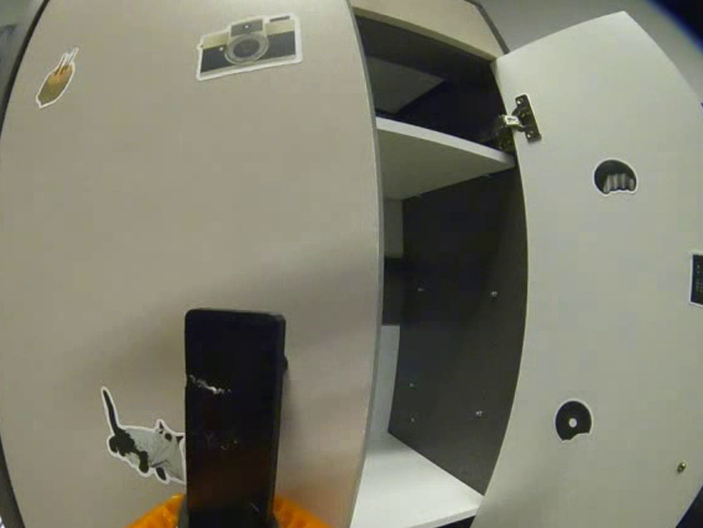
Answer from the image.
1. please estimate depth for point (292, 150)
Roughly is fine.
Along the camera's viewing axis, point (292, 150) is 6 in out.
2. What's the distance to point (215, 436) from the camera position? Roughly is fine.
Point (215, 436) is at a depth of 4 in.
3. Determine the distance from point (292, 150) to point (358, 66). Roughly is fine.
The actual distance between point (292, 150) and point (358, 66) is close to 2 in.
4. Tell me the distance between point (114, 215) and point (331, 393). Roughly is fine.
The 3D distance between point (114, 215) and point (331, 393) comes to 5 in.
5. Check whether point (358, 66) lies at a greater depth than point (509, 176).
No.
